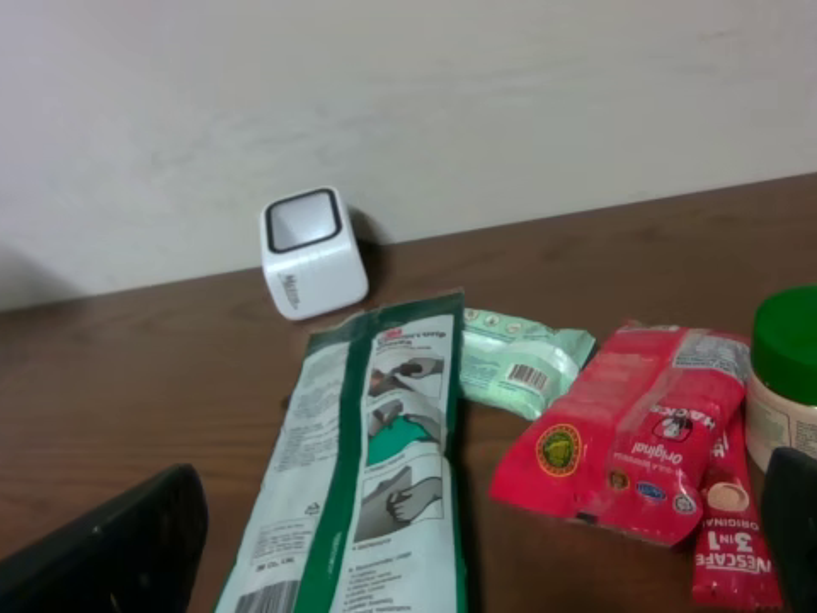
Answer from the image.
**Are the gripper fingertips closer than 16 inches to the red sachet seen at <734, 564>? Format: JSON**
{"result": true}

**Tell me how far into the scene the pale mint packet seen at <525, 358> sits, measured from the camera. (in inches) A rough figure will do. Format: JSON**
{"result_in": 14}

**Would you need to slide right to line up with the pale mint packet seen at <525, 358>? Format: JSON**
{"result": true}

